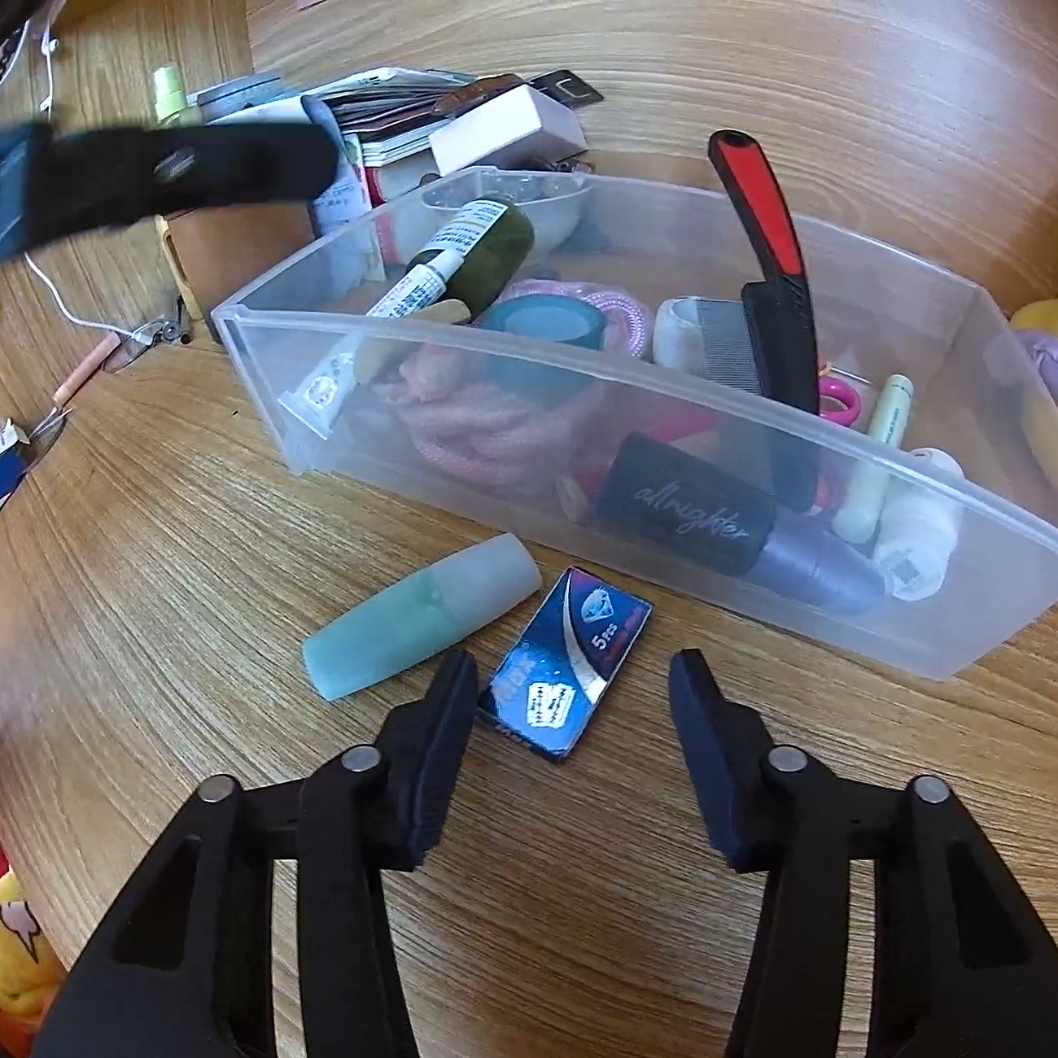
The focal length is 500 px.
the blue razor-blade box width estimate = 27 mm.
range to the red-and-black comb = 152 mm.
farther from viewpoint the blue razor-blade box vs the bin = The blue razor-blade box.
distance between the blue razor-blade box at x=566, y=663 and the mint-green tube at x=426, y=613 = 41 mm.
